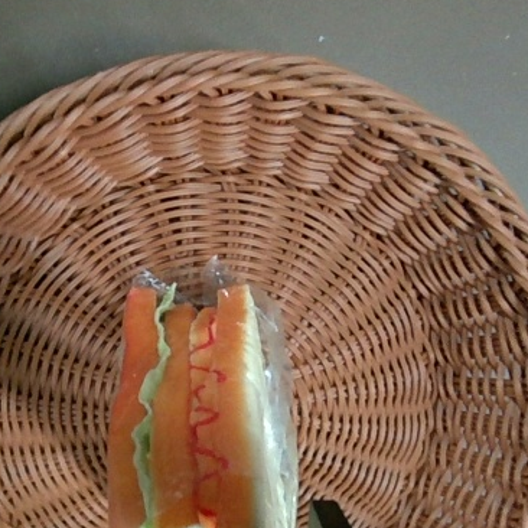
What is the fingertip distance to the sandwich near (199,440), in metres?
Looks like 0.025 m.
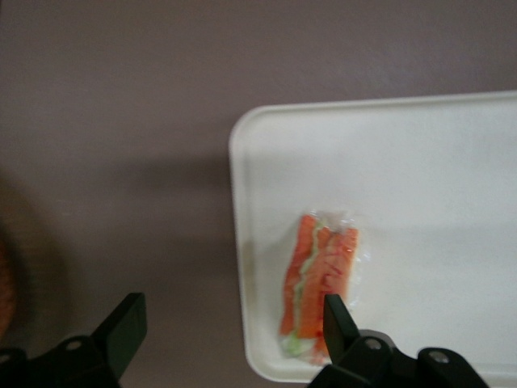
What is the fingertip distance to the flat cream-beige tray near (420,162), in metres?
Looks like 0.193 m.
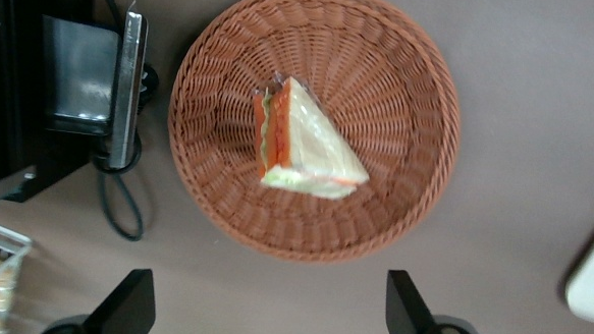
What is the fingertip distance to the basket near (412,94), in metres?
Looks like 0.302 m.
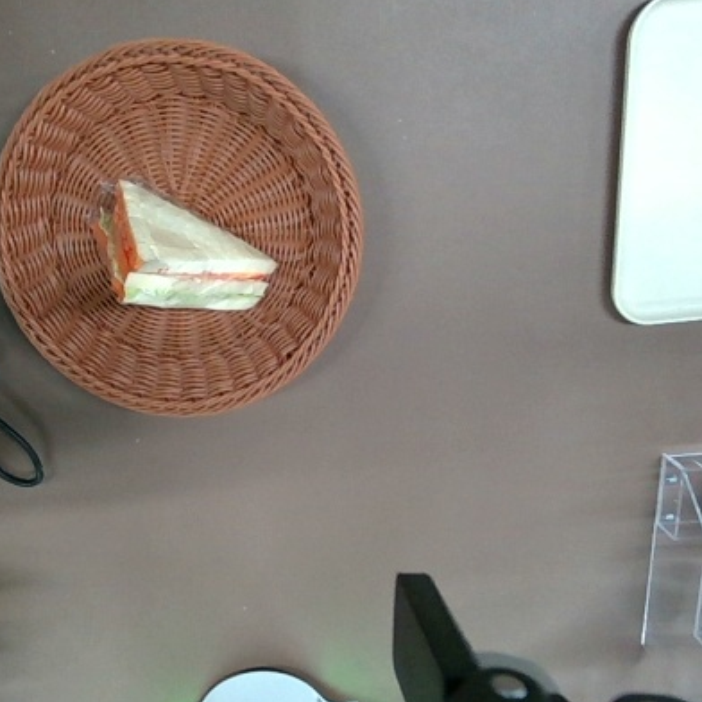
What is the fingertip distance to the sandwich near (192,251), in metres?
Looks like 0.370 m.
